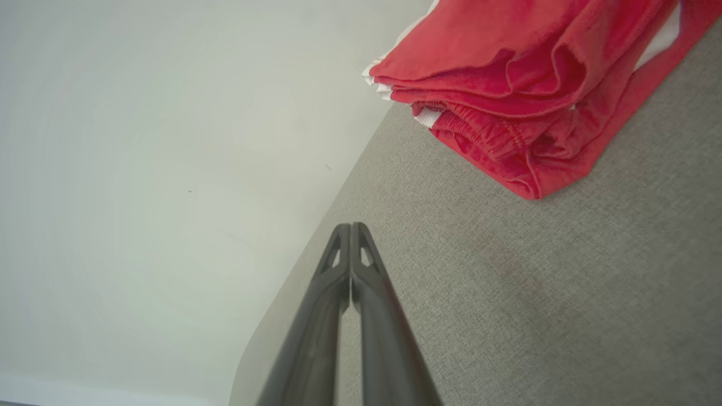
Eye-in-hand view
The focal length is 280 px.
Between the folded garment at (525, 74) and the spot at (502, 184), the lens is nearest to the folded garment at (525, 74).
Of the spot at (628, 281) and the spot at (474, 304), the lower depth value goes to the spot at (628, 281).
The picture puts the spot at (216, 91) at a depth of 50 cm.
